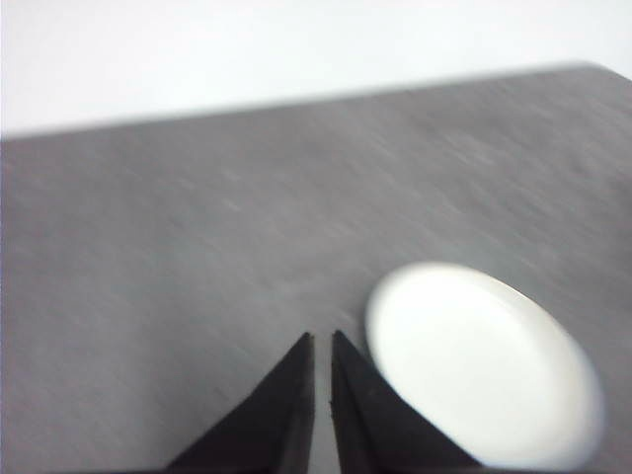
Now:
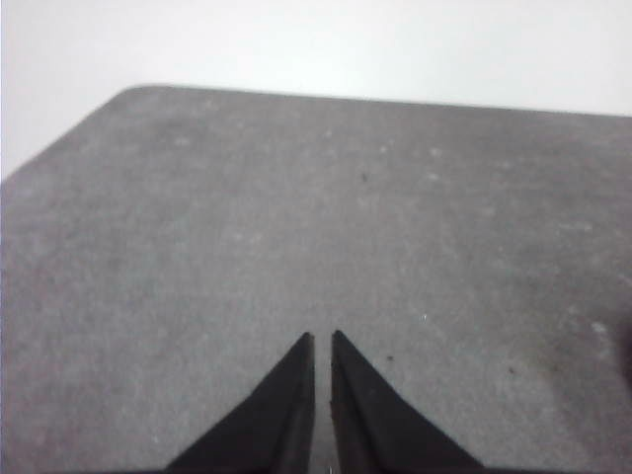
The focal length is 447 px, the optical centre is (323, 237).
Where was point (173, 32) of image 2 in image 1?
out of view
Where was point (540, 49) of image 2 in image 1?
[303, 55]
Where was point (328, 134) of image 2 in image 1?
[135, 177]
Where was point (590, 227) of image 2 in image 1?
[347, 229]
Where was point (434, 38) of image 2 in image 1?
[211, 59]
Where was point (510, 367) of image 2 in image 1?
hidden
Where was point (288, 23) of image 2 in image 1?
[64, 67]
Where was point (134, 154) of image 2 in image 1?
out of view
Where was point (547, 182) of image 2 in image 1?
[320, 189]
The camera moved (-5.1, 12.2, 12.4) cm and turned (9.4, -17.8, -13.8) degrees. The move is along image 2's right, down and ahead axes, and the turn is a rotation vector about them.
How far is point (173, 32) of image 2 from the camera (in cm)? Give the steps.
In image 1: out of view, so can't triangulate
Estimated depth ≈ 65.9 cm
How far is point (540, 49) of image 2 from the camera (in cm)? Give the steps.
In image 1: (303, 55)
Lens distortion: small
Without the rotation = (303, 55) rotated by (-9.4, 17.8, 13.8) degrees = (477, 146)
Disparity in y = 146 − 49 = 97 px
Pixels from centre = 146 − 237 = -91 px
Depth = (focal length × move down − pixels from centre × move ahead) / disparity = (447 × 12.2 − (-91) × 12.4) / 97 = (5453.4 − (-1128.4)) / 97 = 6581.8 / 97 = 67.9 cm
